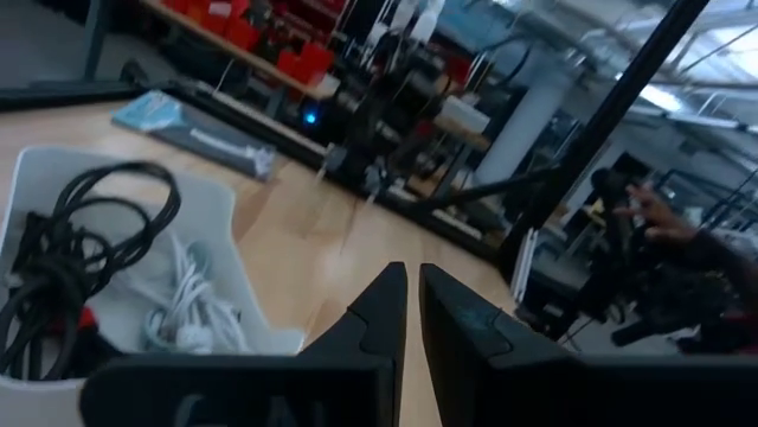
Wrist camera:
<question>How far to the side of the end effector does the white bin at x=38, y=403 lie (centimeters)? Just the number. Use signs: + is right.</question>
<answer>-14.5</answer>
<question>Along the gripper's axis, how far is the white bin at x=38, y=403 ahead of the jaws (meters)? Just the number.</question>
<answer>0.019</answer>
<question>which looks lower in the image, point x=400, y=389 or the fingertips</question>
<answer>point x=400, y=389</answer>
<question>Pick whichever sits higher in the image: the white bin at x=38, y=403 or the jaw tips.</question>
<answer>the jaw tips</answer>
